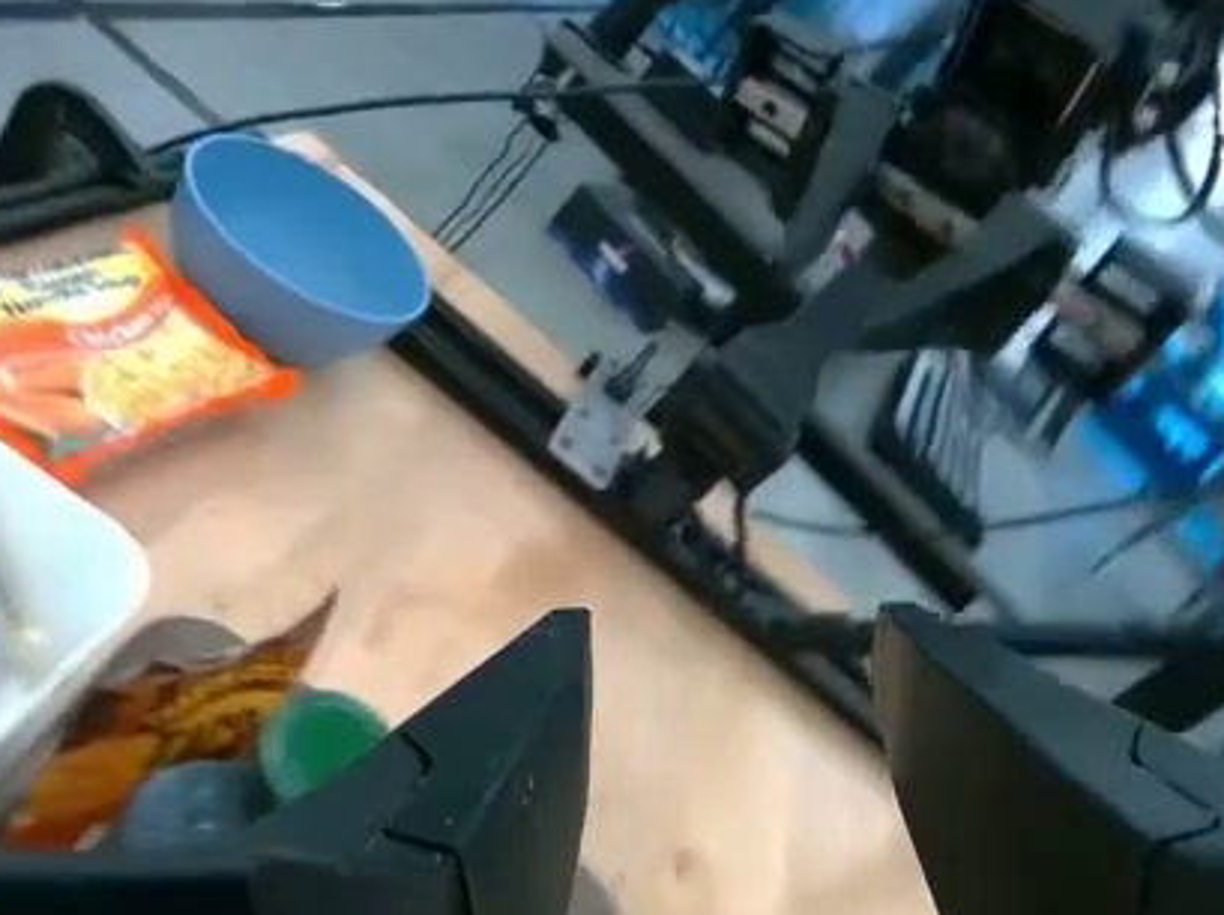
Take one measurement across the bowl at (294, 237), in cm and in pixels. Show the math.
True size ≈ 14.6 cm
Opposite edges: (190, 148), (384, 342)
Size in pixels = √((384 - 190)² + (342 - 148)²) = 274 px
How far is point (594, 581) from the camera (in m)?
0.626
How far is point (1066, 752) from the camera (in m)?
0.070
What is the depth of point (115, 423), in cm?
40.9
